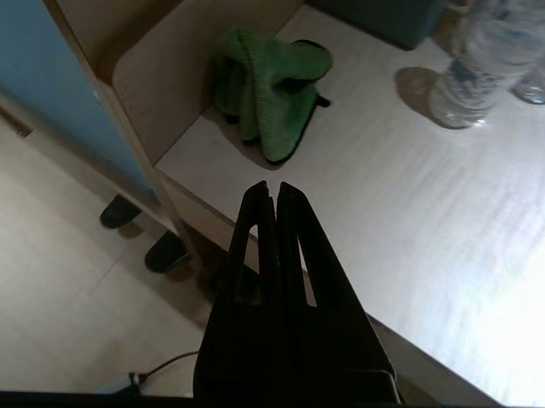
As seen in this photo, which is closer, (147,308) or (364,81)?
(364,81)

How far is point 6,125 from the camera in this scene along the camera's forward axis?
1.28 meters

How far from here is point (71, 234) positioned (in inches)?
45.52

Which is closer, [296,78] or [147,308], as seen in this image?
[296,78]

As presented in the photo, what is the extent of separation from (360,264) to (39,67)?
767 mm

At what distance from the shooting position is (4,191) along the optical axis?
1206mm

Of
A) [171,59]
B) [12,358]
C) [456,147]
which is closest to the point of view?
[171,59]

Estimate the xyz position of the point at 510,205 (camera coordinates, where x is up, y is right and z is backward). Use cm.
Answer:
(-0.2, 25.4, -41.6)

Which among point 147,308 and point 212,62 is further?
point 147,308

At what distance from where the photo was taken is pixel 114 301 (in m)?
1.08

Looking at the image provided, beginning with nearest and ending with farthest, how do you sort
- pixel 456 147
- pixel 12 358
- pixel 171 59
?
pixel 171 59 → pixel 456 147 → pixel 12 358

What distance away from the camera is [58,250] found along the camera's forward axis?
1.13m

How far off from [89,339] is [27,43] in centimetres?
80.3

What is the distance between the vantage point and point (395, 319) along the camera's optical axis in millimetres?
360

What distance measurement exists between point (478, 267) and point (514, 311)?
0.163 ft

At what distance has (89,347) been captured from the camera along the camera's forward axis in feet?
3.38

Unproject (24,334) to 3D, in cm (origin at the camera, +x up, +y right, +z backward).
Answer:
(-39.6, -74.8, -103.8)

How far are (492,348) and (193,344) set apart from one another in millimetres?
854

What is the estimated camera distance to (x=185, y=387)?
1002 mm

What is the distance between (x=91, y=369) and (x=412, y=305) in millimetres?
997

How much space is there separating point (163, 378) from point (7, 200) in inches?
32.12

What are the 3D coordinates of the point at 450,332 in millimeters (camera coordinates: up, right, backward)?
(-121, 167, -359)

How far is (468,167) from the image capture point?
43.2cm
